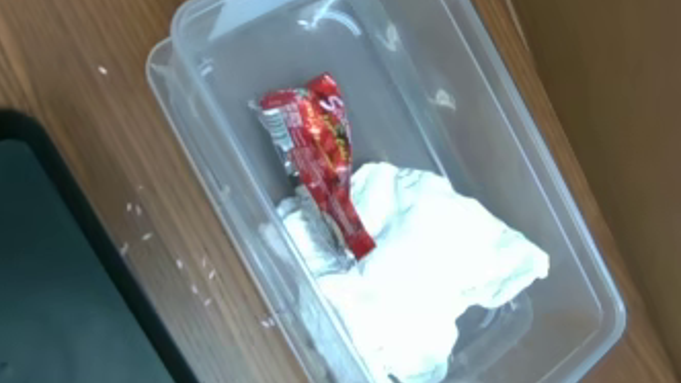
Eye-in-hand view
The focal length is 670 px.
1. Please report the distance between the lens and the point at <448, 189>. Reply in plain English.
That's 489mm.
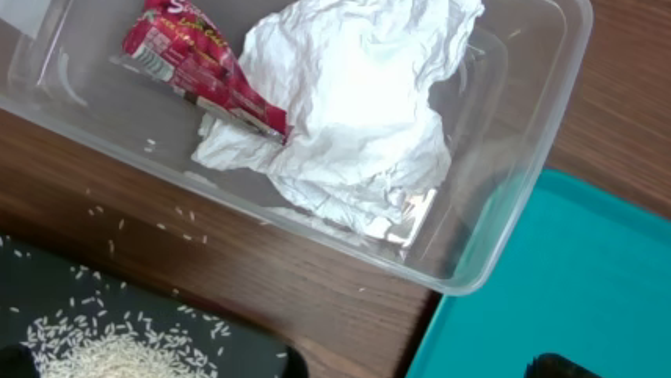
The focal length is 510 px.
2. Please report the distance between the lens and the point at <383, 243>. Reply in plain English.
That's 381mm.
